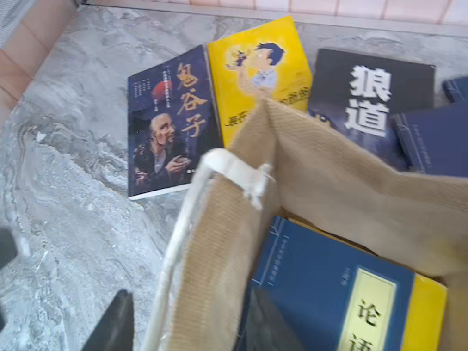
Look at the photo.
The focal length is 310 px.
Q: Would moving the gripper leftward in the image take it from the dark book located at (171, 107) toward the yellow book located at (258, 59)?
A: no
Q: If the dark book located at (171, 107) should be pushed away from the yellow book located at (258, 59), do the fingers go on its right or left side in the camera image?
A: right
